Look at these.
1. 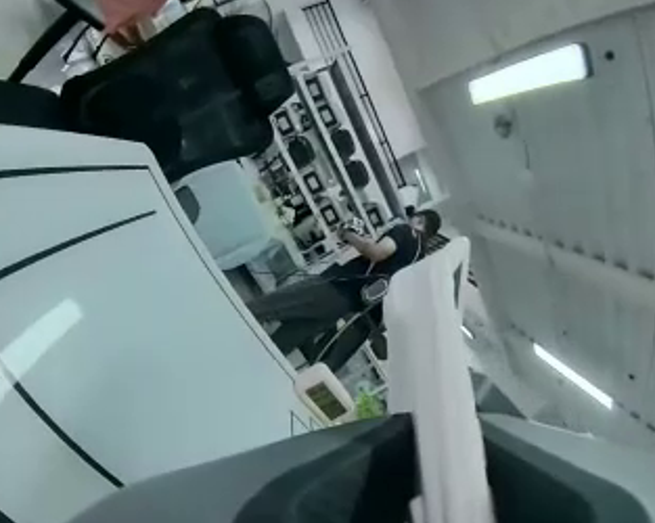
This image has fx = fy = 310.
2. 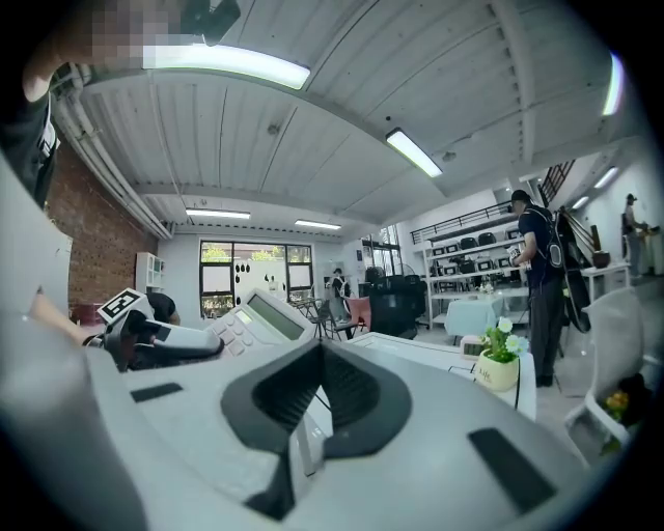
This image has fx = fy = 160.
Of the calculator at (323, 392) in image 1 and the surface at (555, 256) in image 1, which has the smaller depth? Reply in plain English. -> The calculator at (323, 392) in image 1, by the look of it.
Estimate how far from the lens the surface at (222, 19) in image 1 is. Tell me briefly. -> About 2.9 feet.
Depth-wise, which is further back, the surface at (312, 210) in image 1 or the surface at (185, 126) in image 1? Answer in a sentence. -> That would be the surface at (312, 210) in image 1.
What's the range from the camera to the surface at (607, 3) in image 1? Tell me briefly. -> Roughly 2.7 feet from the viewpoint.
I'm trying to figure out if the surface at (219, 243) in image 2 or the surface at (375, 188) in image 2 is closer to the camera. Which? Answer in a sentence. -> Pretty sure it's the surface at (375, 188) in image 2.
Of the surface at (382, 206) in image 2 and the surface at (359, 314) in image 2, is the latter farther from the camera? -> No
